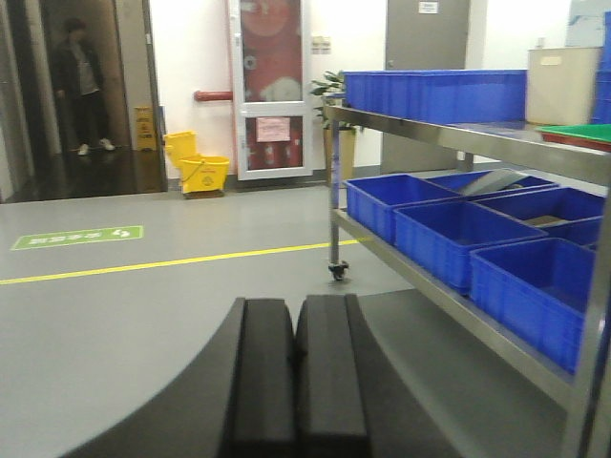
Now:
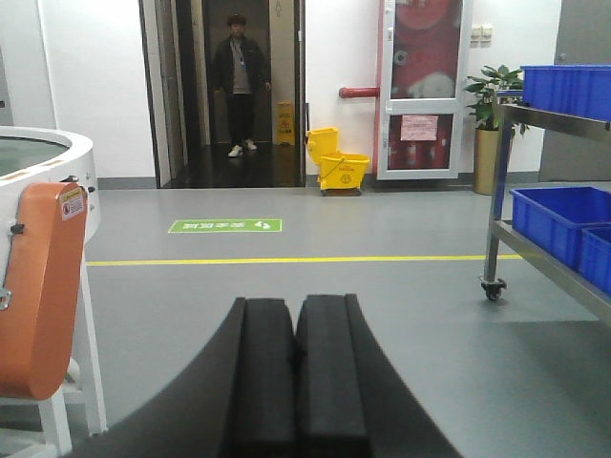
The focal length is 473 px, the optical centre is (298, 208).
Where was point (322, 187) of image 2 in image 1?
[184, 190]
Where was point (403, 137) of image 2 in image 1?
[259, 139]
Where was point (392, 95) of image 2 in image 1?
[246, 99]
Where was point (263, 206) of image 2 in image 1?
[122, 214]
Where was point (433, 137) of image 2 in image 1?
[287, 138]
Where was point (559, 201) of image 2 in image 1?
[382, 188]
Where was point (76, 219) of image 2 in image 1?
out of view
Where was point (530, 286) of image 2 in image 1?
[369, 265]
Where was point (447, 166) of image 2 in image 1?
[301, 164]
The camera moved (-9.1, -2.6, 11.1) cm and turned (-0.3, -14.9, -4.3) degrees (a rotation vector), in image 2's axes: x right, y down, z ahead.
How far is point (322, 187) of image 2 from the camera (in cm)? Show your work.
In image 1: (184, 190)
Lens distortion: small
Corrected for the turn = (184, 190) rotated by (0.3, 14.9, 4.3) degrees = (311, 184)
Shift in x = 311 - 322 = -11 px
Pixels from centre = 311 - 298 = 13 px
Depth = (focal length * move right - pixels from centre * move ahead) / shift = (473 * (-9.1) - 13 * 11.1) / (-11) = (-4304.3 - 144.3) / (-11) = -4448.6 / (-11) = 404.4 cm
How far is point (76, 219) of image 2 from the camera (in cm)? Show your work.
In image 1: out of view, so can't triangulate
Estimated depth: about 104.6 cm
